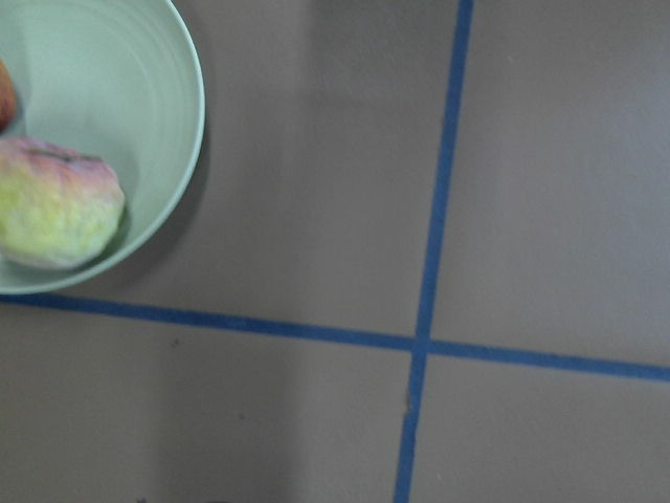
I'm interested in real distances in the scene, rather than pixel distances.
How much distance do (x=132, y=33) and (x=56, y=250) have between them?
0.154m

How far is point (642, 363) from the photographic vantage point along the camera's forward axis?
0.320 m

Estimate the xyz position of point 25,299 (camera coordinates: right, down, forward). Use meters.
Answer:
(-0.205, 0.033, 0.319)

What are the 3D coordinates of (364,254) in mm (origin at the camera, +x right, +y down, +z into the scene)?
(19, 3, 321)

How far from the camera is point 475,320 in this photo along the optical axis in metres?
0.320

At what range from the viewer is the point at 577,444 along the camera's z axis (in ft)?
1.044

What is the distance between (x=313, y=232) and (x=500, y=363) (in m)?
0.151

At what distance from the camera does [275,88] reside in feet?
1.064

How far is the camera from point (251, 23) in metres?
0.325

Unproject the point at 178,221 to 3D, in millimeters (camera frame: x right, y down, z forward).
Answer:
(-105, -19, 321)

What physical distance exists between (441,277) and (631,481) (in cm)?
18.4

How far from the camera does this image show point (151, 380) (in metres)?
0.318

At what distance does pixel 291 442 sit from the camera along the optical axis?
0.317 metres

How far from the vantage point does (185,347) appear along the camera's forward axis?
1.045ft

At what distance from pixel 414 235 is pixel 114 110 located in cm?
21.4

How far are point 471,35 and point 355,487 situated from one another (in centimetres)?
31.1

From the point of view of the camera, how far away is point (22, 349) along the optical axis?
0.318m

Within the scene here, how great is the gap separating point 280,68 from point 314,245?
12.1 cm
